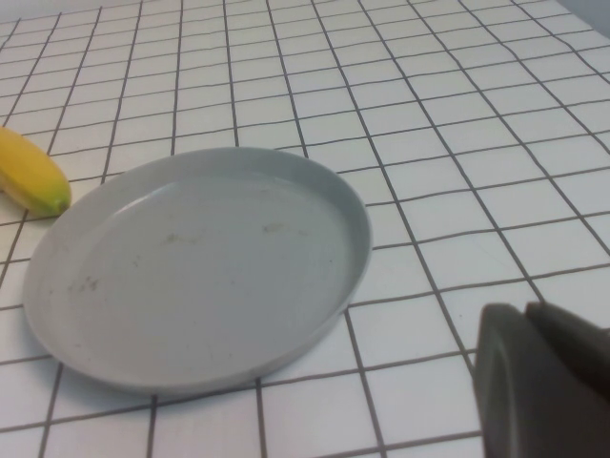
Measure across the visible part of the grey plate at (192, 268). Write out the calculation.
True size ≈ 18.9 cm
Edges: (23, 308), (370, 236)
Size in the image = √((370 - 23)² + (308 - 236)²) = 354 px
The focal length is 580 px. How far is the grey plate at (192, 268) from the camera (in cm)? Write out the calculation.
Depth = focal length × true size / size in the image = 580 × 18.9 / 354 = 31.0 cm
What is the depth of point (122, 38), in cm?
62.8
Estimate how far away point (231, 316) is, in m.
0.307
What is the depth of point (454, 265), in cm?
32.5
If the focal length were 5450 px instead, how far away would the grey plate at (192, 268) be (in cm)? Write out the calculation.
Depth = focal length × true size / size in the image = 5450 × 18.9 / 354 = 291.0 cm
